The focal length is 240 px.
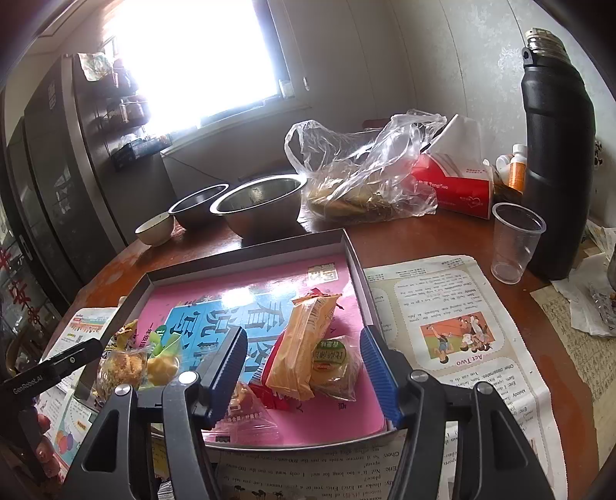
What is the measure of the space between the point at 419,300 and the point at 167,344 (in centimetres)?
24.3

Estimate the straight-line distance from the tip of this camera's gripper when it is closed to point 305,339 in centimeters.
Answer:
0.9

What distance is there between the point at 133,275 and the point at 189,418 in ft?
1.610

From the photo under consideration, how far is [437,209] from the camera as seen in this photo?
350mm

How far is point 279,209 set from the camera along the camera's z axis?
338mm

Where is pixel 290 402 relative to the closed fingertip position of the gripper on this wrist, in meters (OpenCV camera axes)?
(-0.011, 0.056, 0.015)

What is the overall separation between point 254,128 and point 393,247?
1.168m

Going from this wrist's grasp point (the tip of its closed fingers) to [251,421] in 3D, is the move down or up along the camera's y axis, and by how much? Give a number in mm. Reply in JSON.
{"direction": "down", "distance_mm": 61}

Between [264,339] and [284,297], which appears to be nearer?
[264,339]

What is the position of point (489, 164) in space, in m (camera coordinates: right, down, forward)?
(0.403, -0.230, 0.363)

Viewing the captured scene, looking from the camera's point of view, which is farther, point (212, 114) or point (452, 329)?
point (212, 114)

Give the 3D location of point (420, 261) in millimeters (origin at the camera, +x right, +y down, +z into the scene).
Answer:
(134, -8, 254)

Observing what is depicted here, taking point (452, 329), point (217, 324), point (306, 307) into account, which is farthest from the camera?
point (217, 324)

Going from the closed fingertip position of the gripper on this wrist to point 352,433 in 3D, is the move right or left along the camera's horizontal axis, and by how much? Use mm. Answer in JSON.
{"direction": "right", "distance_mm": 28}

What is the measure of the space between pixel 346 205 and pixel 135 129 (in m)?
1.181

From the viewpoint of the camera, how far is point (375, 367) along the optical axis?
93 millimetres

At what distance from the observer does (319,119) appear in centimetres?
108.9

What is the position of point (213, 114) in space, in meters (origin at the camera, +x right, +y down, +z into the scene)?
(-0.547, -0.925, 1.111)

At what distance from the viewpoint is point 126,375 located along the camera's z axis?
13.4cm

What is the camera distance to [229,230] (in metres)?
0.459

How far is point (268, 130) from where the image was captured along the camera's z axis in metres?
1.119

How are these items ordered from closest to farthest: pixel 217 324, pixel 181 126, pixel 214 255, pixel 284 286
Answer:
pixel 217 324
pixel 284 286
pixel 214 255
pixel 181 126

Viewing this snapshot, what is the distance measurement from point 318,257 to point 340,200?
123 millimetres

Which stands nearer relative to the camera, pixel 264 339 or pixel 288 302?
pixel 264 339

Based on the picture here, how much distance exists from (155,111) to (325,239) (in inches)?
54.66

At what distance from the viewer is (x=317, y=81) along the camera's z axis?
0.953 metres

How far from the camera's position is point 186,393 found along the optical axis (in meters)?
0.065
